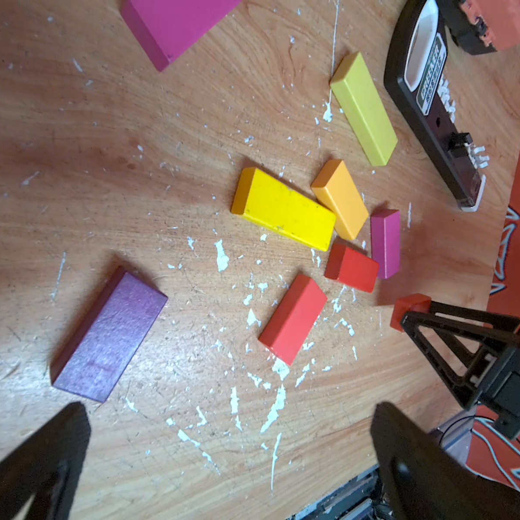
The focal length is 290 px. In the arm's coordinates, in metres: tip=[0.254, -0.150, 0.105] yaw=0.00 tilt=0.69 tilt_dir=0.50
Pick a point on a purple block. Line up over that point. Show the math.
Purple block: pixel (110, 336)
Spot straight below the gripper: (146, 334)
Offset right in the image ≈ -0.018 m
Offset up in the image ≈ 0.004 m
Image right, in the arm's axes = (cos(yaw), sin(yaw)) = (cos(0.00), sin(0.00)) = (1.000, 0.000)
Image up, in the arm's axes = (-sin(yaw), cos(yaw)) = (0.000, 1.000)
Move = offset right × image right + offset up × image up = -0.018 × (1.000, 0.000) + 0.004 × (0.000, 1.000) = (-0.018, 0.004) m
New position = tip + move = (0.254, -0.150) + (-0.018, 0.004) = (0.236, -0.146) m
Length of the move = √((-0.018)² + 0.004²) = 0.018 m
Lined up before moving (within 0.02 m)? 0.018 < 0.02, so yes
